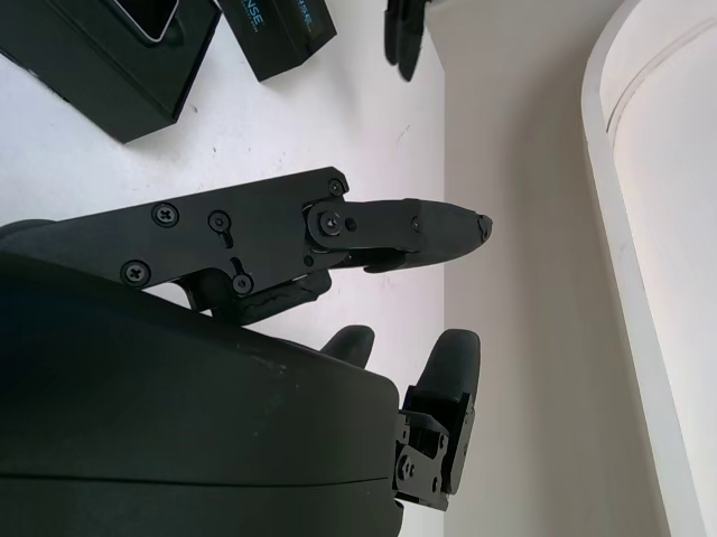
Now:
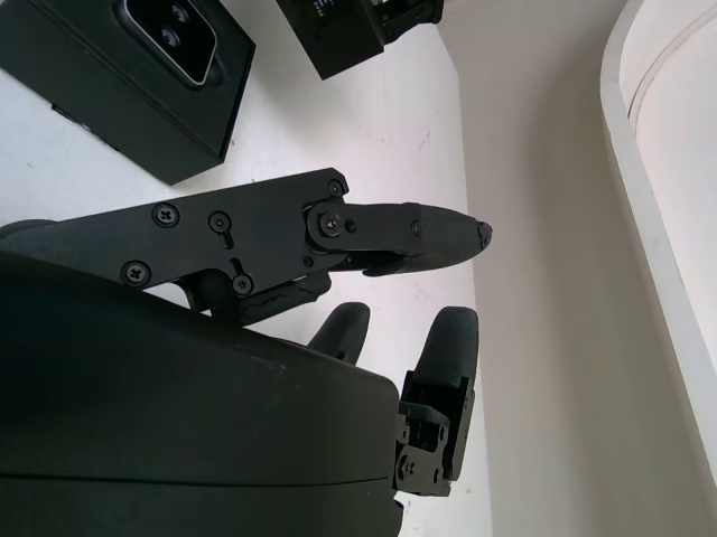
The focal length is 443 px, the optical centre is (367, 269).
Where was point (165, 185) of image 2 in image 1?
[117, 142]
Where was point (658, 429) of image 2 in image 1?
[611, 431]
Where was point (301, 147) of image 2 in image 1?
[271, 124]
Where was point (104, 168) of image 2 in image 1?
[51, 118]
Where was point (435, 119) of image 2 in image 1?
[417, 114]
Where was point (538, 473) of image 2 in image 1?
[493, 469]
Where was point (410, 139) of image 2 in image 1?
[389, 130]
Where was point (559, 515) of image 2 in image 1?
[511, 510]
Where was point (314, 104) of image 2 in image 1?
[288, 83]
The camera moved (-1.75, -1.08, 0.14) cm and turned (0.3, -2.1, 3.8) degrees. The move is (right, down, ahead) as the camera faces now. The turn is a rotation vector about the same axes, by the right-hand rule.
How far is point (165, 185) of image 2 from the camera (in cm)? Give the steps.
Match in image 1: (117, 142)
Lens distortion: small
Corrected for the turn = (117, 142) rotated by (-0.3, 2.1, -3.8) degrees = (131, 163)
Parallax in x = 131 − 165 = -34 px
Pixels from centre = 131 − 367 = -236 px
Depth = (focal length × move right − pixels from centre × move ahead) / parallax = (443 × (-1.75) − (-236) × 0.14) / (-34) = (-775.25 − (-33.04)) / (-34) = -742.21 / (-34) = 21.8 cm
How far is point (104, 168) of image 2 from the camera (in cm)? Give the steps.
Match in image 1: (51, 118)
Lens distortion: small
Corrected for the turn = (51, 118) rotated by (-0.3, 2.1, -3.8) degrees = (66, 145)
Parallax in x = 66 − 104 = -38 px
Pixels from centre = 66 − 367 = -301 px
Depth = (focal length × move right − pixels from centre × move ahead) / parallax = (443 × (-1.75) − (-301) × 0.14) / (-38) = (-775.25 − (-42.14)) / (-38) = -733.11 / (-38) = 19.3 cm
